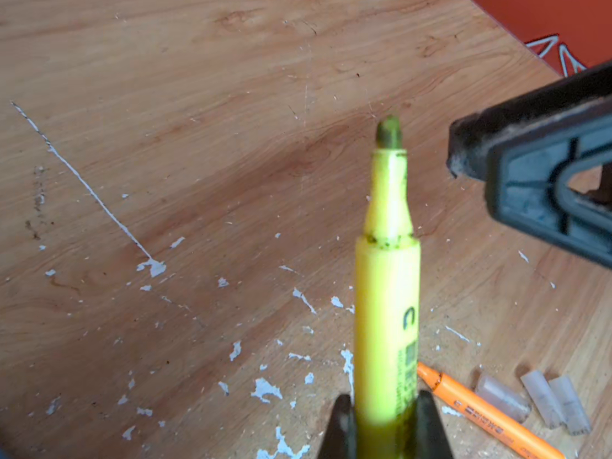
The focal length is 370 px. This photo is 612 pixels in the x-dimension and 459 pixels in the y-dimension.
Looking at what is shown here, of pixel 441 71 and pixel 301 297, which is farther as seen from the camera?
pixel 441 71

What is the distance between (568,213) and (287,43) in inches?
15.57

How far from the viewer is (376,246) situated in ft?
0.24

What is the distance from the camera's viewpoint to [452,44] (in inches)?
17.92

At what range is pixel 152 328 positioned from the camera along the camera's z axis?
26.0 centimetres

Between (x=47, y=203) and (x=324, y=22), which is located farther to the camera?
(x=324, y=22)

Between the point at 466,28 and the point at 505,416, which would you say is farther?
the point at 466,28

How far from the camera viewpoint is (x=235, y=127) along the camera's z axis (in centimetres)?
34.3

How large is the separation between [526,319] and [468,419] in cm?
9.6

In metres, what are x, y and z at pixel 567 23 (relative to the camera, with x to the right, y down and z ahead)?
(0.402, -0.298, 0.489)

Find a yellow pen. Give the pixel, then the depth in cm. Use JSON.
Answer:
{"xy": [388, 295], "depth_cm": 7.3}

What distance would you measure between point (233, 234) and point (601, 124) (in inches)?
10.16

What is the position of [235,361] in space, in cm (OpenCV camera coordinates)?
(-4.1, 7.7, 25.4)

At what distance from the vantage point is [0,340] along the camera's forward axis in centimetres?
25.1

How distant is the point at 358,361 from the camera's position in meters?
0.08

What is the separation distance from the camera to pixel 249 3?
43.2 centimetres

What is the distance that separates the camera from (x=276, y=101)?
365mm
